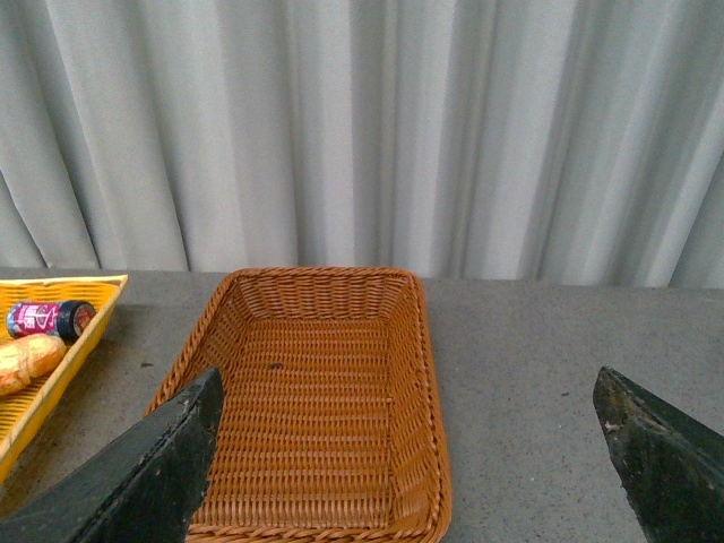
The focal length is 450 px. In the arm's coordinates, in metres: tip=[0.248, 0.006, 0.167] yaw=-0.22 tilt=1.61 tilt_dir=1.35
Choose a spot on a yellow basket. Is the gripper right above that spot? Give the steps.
Yellow basket: at (18, 423)
Where the gripper would land: below the picture
Gap right in the picture ≈ -0.312 m
Gap up in the picture ≈ 0.204 m
Picture right, in the arm's axes = (cos(yaw), sin(yaw)) = (cos(-0.22), sin(-0.22)) = (0.976, -0.218)
Picture up, in the arm's axes = (-sin(yaw), cos(yaw)) = (0.218, 0.976)
Move = gap right * picture right + gap up * picture up = -0.312 * (0.976, -0.218) + 0.204 * (0.218, 0.976) = (-0.260, 0.267) m
Goal = tip + move = (0.248, 0.006) + (-0.260, 0.267) = (-0.012, 0.273) m
Length of the move = sqrt((-0.260)^2 + 0.267^2) = 0.373 m
Lined up (within 0.02 m)? 0.373 >= 0.02, so no
